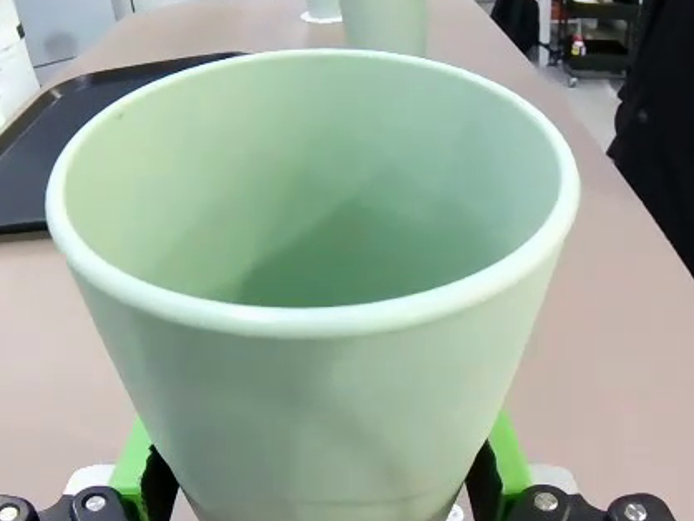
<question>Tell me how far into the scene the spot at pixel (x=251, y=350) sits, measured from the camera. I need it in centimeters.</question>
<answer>6.1 cm.</answer>
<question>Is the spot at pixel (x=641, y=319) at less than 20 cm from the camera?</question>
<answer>No.</answer>
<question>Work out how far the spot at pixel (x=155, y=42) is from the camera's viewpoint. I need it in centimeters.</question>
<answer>79.4 cm.</answer>
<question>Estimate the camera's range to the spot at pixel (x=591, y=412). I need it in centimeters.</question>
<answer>24.5 cm.</answer>
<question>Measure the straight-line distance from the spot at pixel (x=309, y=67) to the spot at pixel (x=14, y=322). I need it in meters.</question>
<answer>0.297 m.</answer>
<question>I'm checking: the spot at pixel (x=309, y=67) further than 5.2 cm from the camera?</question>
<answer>Yes.</answer>
